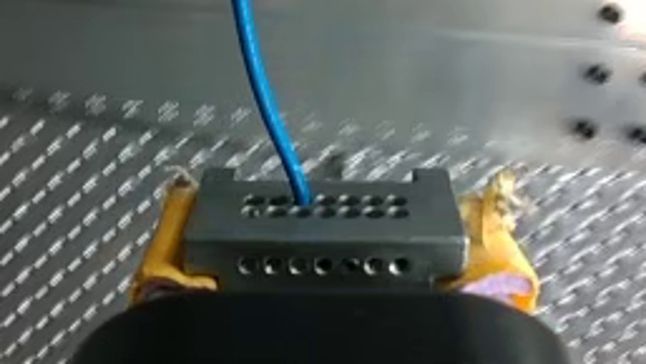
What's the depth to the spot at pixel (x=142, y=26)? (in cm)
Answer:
40 cm
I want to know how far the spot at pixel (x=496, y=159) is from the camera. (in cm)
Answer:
41 cm
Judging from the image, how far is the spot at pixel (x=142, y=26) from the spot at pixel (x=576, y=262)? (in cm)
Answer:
28 cm
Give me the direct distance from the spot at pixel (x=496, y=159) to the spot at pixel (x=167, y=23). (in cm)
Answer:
19 cm
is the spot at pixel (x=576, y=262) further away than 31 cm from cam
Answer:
yes
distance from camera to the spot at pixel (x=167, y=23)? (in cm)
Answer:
40 cm
